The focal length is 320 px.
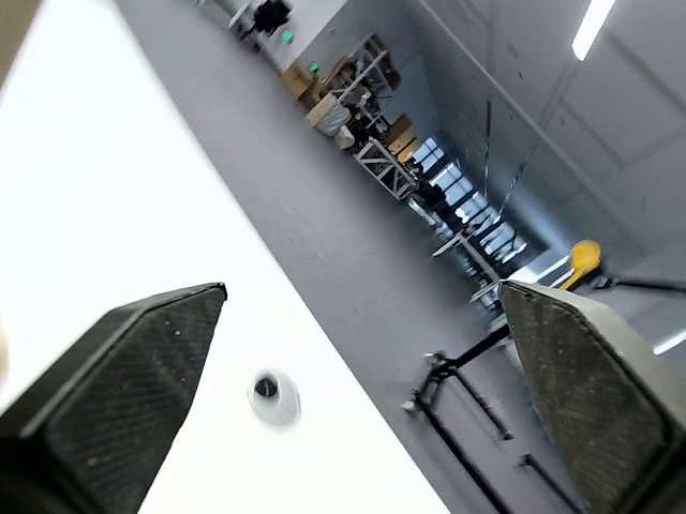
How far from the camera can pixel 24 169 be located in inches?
11.36

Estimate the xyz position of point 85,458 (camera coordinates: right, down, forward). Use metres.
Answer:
(-0.041, 0.028, 0.050)

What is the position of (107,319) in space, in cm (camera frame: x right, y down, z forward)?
(-4.8, 0.9, 6.4)

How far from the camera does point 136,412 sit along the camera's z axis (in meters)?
0.061

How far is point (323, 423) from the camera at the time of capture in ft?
1.220

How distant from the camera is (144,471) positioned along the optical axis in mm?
63

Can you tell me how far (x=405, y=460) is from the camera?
17.45 inches

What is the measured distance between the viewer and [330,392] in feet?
1.382

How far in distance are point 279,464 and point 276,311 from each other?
0.652 feet

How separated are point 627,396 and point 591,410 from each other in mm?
10

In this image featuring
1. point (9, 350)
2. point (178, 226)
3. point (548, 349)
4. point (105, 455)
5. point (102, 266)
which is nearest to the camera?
point (105, 455)

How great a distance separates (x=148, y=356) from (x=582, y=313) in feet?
0.285

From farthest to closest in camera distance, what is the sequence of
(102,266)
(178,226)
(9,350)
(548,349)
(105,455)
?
(178,226)
(102,266)
(9,350)
(548,349)
(105,455)

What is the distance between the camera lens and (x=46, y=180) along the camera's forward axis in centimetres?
30.1

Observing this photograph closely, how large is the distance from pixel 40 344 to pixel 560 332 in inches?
11.51

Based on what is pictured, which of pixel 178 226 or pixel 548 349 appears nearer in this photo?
pixel 548 349

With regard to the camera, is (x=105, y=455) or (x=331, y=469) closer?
(x=105, y=455)

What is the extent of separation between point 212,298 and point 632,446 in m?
0.094

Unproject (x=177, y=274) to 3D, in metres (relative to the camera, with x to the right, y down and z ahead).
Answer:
(-0.189, 0.000, 0.352)

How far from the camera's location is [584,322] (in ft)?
0.210

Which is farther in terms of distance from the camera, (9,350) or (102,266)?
(102,266)

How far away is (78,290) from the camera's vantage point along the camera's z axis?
0.260 meters
